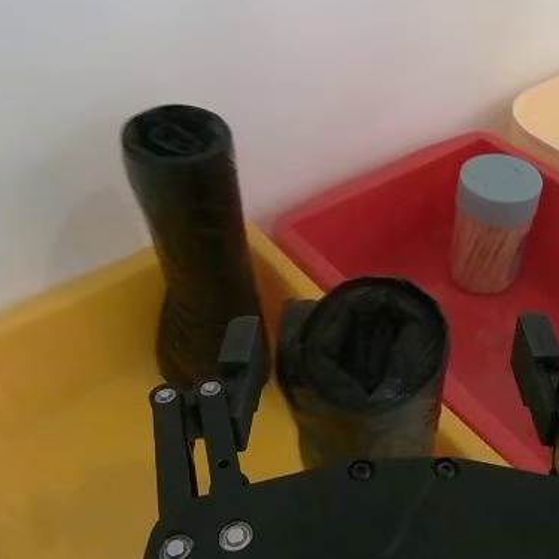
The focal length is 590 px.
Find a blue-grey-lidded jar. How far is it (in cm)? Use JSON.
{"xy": [498, 185], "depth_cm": 35.3}
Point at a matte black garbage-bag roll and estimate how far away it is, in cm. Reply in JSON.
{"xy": [178, 145], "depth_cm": 23.5}
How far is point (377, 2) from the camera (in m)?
0.332
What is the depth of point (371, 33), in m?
0.342
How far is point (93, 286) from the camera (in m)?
0.300
